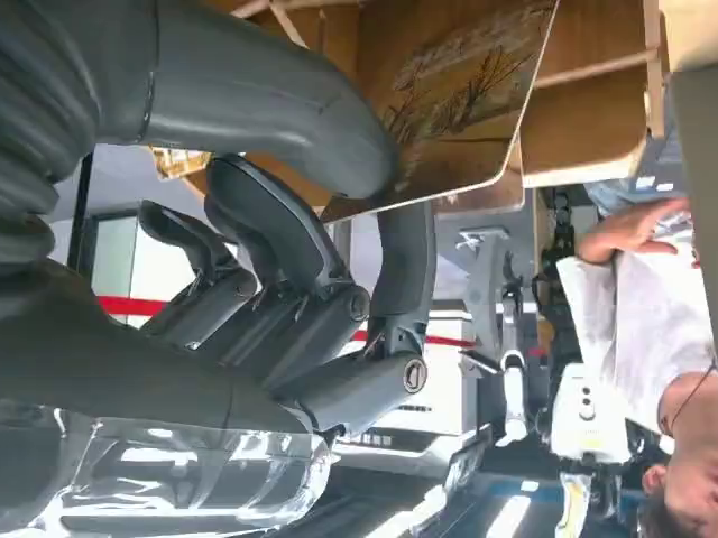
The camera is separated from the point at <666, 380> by eighty-four centimetres.
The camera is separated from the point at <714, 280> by twenty-five centimetres.
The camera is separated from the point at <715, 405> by seventy-six centimetres.
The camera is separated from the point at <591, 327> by ninety-four centimetres.
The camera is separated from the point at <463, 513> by four hundred sixty-four centimetres.
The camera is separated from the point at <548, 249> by two hundred thirteen centimetres.
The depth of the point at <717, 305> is twenty-four centimetres.
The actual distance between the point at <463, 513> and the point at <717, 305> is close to five hundred six centimetres.
